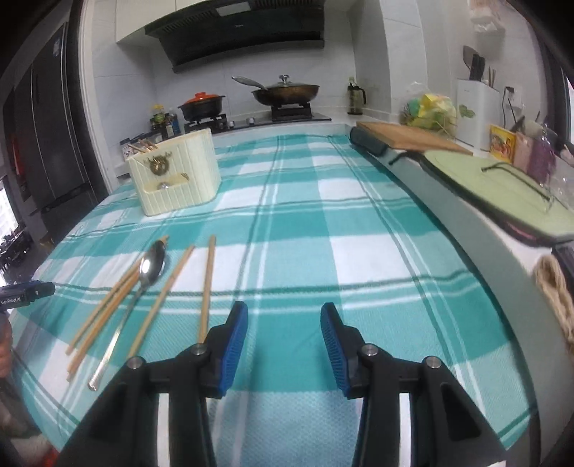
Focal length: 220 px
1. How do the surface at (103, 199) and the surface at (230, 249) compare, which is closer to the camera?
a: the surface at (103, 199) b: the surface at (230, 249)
b: the surface at (230, 249)
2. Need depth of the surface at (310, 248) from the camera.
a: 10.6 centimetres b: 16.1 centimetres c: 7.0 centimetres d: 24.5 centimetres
d: 24.5 centimetres
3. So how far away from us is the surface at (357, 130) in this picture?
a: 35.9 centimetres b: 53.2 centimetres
b: 53.2 centimetres
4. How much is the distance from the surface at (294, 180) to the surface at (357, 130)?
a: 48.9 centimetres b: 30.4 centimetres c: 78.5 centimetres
b: 30.4 centimetres
